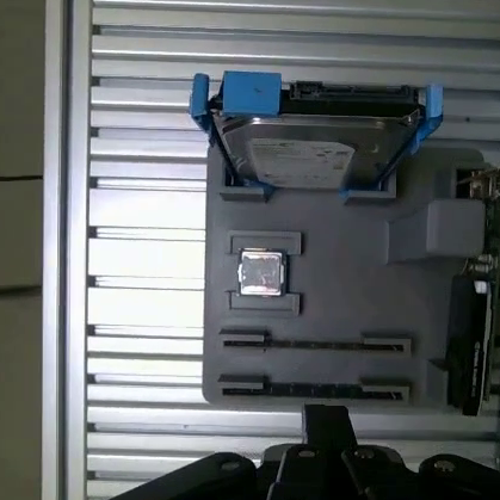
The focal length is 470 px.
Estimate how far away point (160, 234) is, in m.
0.37
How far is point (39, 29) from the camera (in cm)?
112.6
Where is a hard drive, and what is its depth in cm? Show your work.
Position in the image: (306, 134)
Opposite edges: (201, 127), (418, 143)
Apparent span = √((418 − 201)² + (143 − 127)²) = 218 px
Physical span ≈ 11.2 cm
Depth = focal length × physical span / apparent span = 470 × 11.2 / 218 = 24.1 cm
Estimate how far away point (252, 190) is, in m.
0.33
